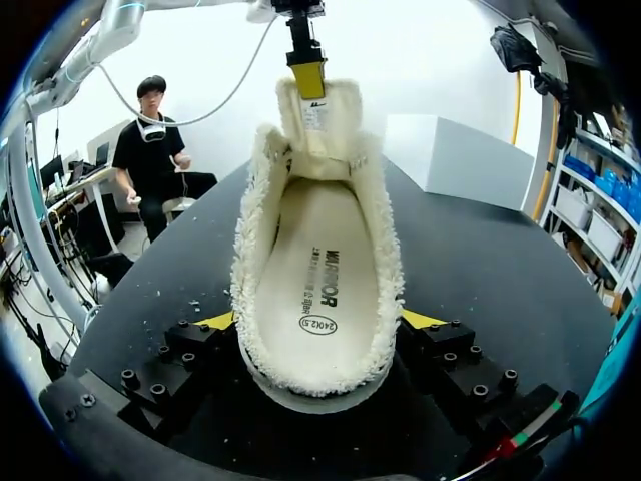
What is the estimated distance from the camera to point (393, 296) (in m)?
0.09

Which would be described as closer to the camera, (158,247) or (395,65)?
(158,247)

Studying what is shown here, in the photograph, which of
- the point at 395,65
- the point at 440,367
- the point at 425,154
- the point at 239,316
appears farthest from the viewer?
the point at 395,65

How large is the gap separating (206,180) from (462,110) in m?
1.93

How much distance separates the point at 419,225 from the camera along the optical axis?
237mm

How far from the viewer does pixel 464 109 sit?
1.14 meters

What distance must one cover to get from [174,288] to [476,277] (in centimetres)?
26.1

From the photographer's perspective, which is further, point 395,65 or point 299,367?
point 395,65

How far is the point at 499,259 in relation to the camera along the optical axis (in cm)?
18.3

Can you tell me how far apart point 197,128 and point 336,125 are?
1726 mm

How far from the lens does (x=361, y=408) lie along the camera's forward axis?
7.7 cm

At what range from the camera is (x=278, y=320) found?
3.69 inches

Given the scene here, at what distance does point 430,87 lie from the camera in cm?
109.2

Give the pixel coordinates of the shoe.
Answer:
[318,272]

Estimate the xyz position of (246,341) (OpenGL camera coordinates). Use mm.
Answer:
(-30, -41, -73)

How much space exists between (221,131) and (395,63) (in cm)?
137.4

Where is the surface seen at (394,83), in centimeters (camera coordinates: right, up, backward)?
(49.8, 106.9, -111.8)

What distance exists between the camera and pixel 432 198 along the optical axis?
32.2cm
